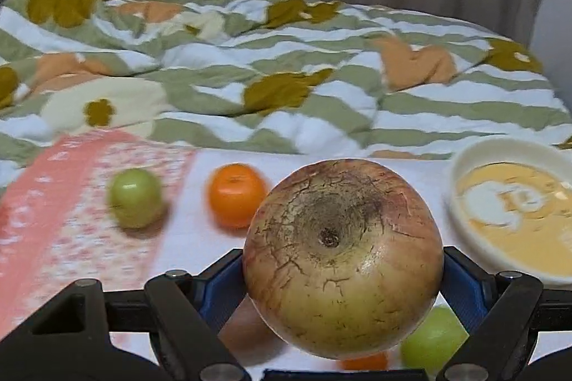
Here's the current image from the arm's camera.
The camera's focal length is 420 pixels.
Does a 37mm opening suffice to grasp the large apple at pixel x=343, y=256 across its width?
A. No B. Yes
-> A. No
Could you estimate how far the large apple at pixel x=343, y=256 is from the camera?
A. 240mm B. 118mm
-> B. 118mm
